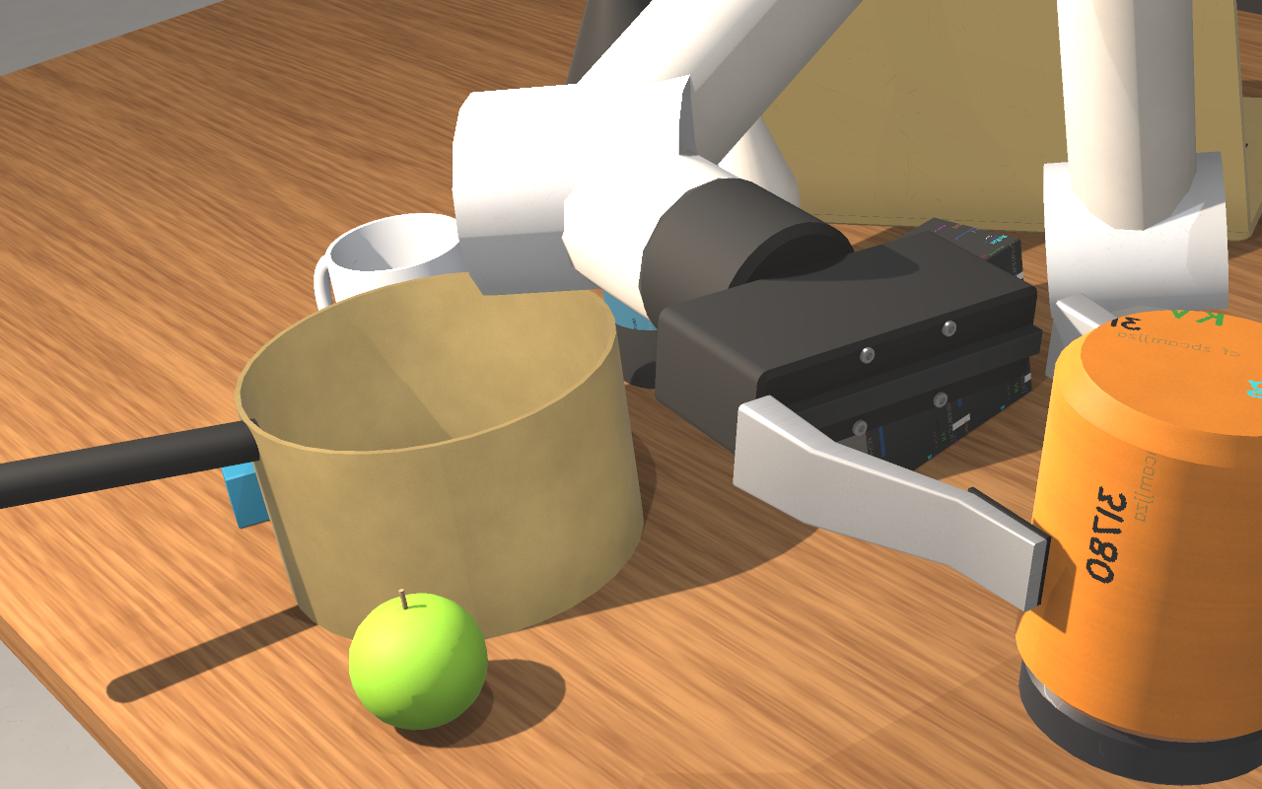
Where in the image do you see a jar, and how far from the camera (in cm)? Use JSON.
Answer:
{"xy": [1152, 550], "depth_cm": 55.2}

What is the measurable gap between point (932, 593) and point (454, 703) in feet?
0.793

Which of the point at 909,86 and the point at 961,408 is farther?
the point at 909,86

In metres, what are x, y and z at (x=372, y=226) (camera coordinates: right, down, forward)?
(-0.156, -0.101, 1.299)

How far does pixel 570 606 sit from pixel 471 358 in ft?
0.622

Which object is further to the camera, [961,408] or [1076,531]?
[961,408]

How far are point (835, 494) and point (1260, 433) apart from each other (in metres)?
0.123

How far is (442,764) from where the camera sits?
3.280 ft

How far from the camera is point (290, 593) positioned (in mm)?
1154

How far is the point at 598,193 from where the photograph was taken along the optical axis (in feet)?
2.450

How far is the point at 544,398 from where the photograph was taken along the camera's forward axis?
1.223m

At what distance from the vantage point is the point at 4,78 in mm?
2056

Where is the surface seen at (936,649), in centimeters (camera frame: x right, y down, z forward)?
(14.4, 12.0, 102.0)

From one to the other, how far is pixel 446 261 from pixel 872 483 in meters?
0.673

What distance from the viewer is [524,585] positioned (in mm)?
1079

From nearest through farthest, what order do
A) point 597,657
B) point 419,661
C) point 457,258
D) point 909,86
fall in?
point 419,661, point 597,657, point 457,258, point 909,86

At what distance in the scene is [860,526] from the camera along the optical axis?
0.610 m

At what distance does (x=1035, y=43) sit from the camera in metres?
1.313
